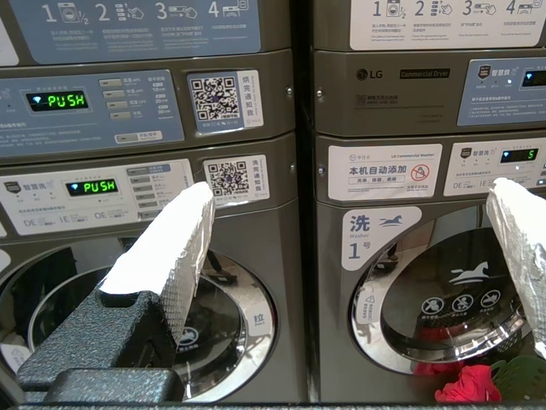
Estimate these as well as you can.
Can you estimate how wide the QR sticker seen at (212, 90) actually is? Report lengths in millimeters. A rough figure will do. Reply in plain English.

It measures about 64 millimeters.

The QR sticker seen at (212, 90) and the laundry basket: which one is nearer to the camera? Reply in plain English.

the QR sticker

